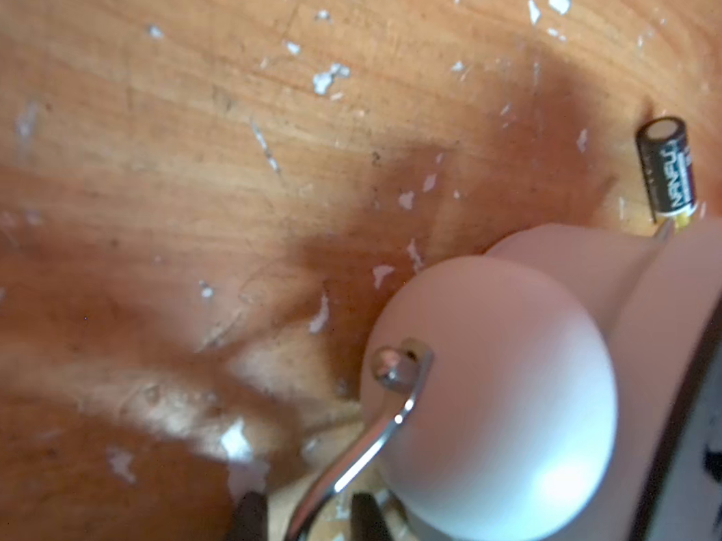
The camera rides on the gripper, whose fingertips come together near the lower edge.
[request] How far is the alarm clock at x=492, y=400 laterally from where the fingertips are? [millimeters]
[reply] right by 30
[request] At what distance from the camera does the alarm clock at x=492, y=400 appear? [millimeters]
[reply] 75
